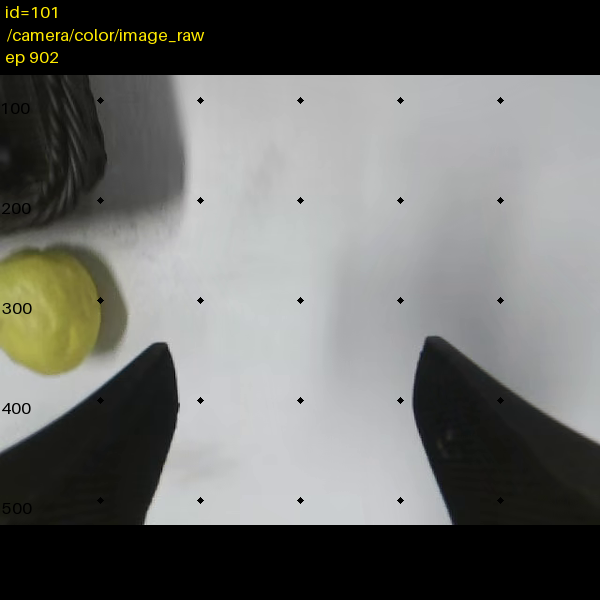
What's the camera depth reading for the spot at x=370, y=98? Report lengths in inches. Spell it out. twelve inches
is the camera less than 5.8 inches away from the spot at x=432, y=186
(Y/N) N
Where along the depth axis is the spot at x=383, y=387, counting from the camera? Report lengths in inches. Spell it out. thirteen inches
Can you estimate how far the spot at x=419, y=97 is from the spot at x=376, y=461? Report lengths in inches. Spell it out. ten inches
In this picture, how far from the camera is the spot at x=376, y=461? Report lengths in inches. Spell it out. thirteen inches
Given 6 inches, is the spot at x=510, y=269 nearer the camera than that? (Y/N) N
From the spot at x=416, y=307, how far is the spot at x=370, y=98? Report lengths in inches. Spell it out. six inches
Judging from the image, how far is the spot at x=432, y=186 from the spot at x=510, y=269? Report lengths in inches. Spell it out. three inches
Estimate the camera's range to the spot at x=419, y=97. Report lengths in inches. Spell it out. twelve inches
